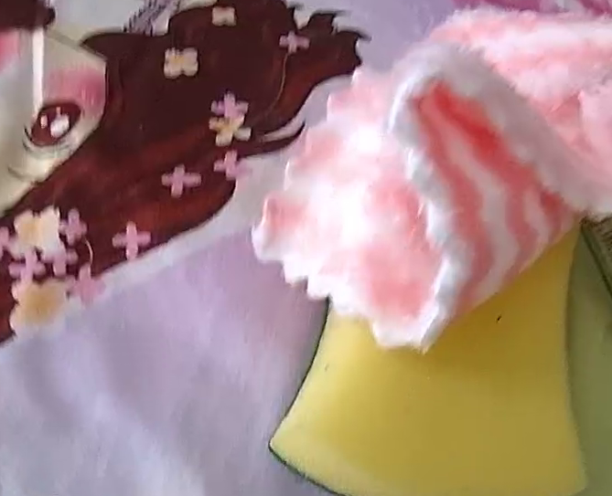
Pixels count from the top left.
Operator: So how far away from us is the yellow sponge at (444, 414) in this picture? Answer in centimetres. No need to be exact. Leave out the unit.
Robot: 12
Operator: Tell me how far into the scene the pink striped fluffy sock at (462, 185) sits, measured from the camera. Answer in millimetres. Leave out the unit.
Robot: 104
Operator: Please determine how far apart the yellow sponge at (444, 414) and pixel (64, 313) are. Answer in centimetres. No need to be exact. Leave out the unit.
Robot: 10
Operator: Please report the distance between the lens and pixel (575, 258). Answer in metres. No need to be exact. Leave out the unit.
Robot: 0.18
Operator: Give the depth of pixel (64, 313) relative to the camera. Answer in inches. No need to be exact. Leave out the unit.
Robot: 6
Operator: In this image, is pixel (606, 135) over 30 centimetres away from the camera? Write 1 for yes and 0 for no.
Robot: 0
